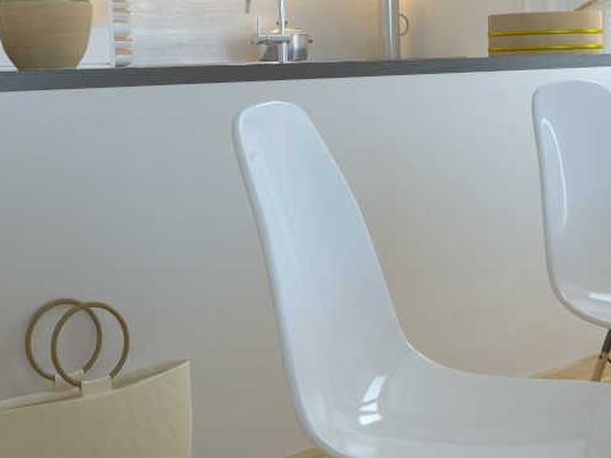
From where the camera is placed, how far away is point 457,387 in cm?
166

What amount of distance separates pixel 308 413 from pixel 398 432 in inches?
8.1

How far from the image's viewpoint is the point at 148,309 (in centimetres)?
245

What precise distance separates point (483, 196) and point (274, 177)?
1690mm

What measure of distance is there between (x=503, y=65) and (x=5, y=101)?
1.47 meters

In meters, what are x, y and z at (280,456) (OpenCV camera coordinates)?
(-0.06, 0.55, 2.72)

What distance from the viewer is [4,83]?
7.18 feet

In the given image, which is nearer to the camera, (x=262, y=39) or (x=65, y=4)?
(x=65, y=4)

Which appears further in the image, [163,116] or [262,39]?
[262,39]

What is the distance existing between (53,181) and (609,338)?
3.74 feet

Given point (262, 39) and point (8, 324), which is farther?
point (262, 39)

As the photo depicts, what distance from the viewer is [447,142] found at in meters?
2.99

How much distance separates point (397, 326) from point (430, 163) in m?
1.29

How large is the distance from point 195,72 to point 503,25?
141 cm

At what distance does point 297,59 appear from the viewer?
530 cm

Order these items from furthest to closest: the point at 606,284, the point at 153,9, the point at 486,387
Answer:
the point at 153,9 > the point at 606,284 > the point at 486,387

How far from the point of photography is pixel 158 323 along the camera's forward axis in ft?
8.09

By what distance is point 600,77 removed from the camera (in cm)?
339

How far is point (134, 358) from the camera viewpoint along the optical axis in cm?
244

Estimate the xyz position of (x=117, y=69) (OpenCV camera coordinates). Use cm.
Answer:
(-39, -33, 234)

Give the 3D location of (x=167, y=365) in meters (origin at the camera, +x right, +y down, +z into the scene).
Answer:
(-0.30, 0.29, 2.43)

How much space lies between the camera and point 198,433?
101 inches

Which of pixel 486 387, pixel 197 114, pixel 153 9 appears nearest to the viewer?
pixel 486 387
